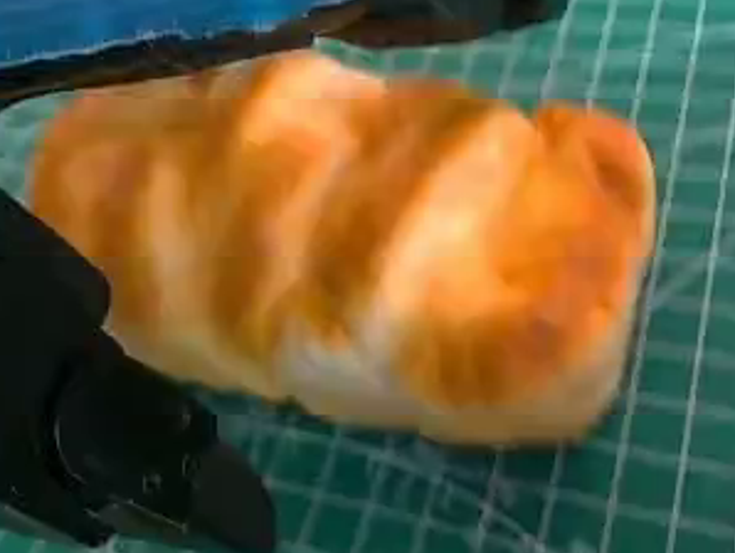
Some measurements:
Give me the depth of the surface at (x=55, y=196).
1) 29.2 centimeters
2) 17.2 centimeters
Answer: 2
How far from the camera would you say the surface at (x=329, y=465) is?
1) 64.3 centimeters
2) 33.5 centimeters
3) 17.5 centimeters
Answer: 3
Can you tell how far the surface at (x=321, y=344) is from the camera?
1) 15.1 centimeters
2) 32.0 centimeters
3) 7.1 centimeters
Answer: 1
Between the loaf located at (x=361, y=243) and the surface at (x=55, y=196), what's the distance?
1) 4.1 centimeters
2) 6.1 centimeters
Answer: 2
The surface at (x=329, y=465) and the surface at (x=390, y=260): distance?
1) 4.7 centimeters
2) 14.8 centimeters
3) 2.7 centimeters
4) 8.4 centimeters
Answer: 1
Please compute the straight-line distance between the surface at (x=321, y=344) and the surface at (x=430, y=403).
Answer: 1.9 centimeters
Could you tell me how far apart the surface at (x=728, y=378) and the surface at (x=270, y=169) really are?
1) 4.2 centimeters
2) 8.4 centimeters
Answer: 2
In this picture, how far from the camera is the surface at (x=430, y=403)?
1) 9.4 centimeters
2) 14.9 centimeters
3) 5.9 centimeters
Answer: 2
